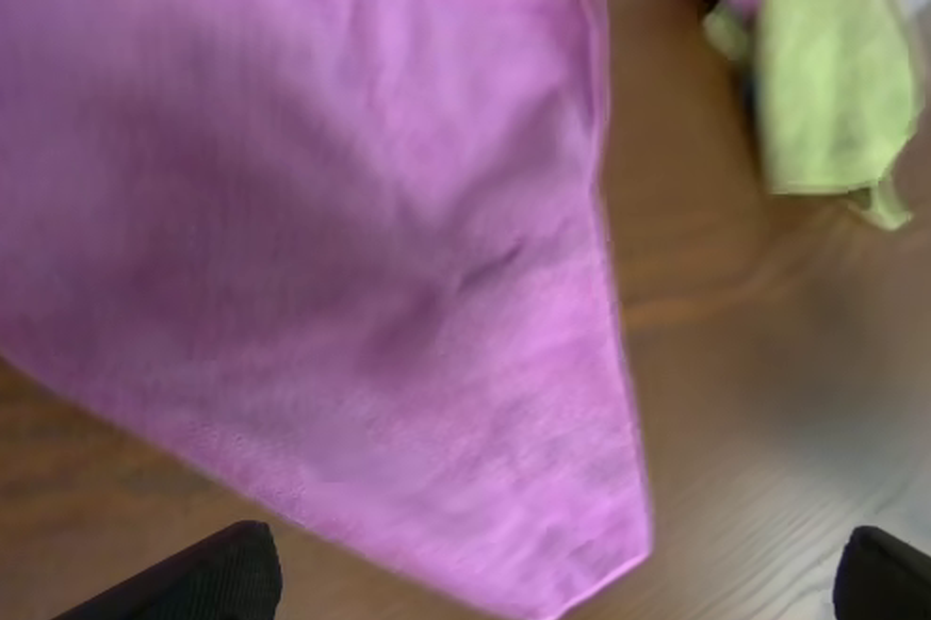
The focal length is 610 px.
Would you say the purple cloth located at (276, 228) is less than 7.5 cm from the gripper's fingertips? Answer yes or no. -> No
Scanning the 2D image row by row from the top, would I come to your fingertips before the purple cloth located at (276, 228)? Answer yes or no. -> No
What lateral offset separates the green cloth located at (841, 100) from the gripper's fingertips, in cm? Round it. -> 20 cm right
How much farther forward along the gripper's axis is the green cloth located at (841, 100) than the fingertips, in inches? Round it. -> 15 in
